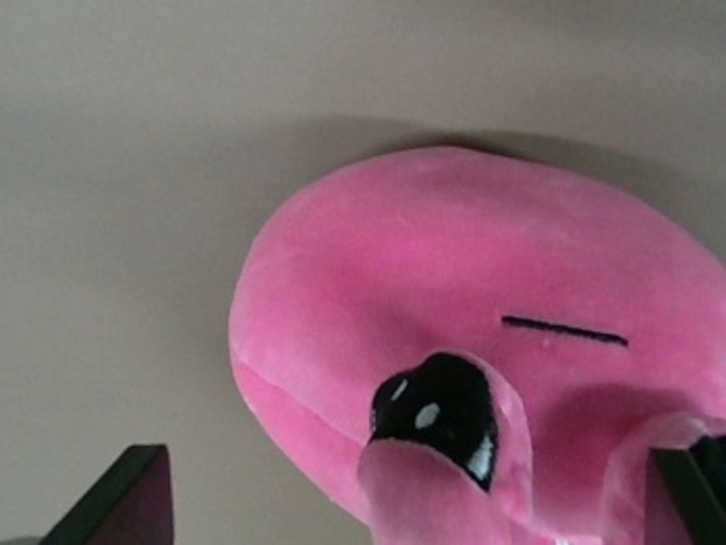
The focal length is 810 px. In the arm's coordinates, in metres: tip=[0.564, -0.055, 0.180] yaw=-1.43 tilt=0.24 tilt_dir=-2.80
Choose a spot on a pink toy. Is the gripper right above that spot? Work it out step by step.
Pink toy: at (473, 332)
Going straight down, the gripper lands at: (408, 488)
Gap right in the image ~ 0.018 m
Gap up in the image ~ 0.005 m
Image right, in the arm's axes = (cos(yaw), sin(yaw)) = (cos(-1.43), sin(-1.43)) = (0.140, -0.990)
Image up, in the arm's axes = (-sin(yaw), cos(yaw)) = (0.990, 0.140)
Move = gap right * image right + gap up * image up = 0.018 * (0.140, -0.990) + 0.005 * (0.990, 0.140) = (0.007, -0.017) m
New position = tip + move = (0.564, -0.055) + (0.007, -0.017) = (0.571, -0.072) m
Distance to move = sqrt(0.007**2 + (-0.017)**2) = 0.018 m
Lined up (within 0.02 m)? 0.018 < 0.02, so yes
